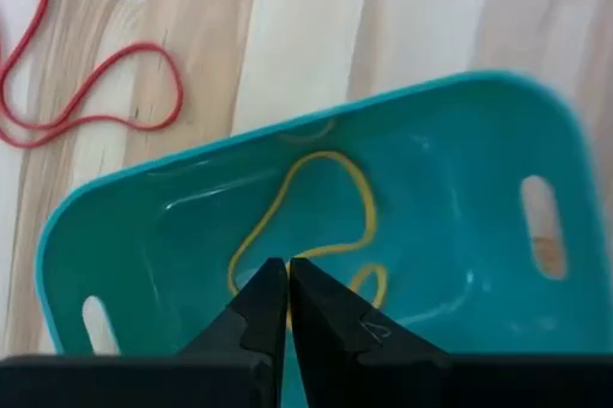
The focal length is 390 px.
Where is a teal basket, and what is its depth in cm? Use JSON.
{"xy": [465, 166], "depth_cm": 15.1}
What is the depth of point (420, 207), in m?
0.162
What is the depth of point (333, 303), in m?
0.076
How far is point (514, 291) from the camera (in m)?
0.152
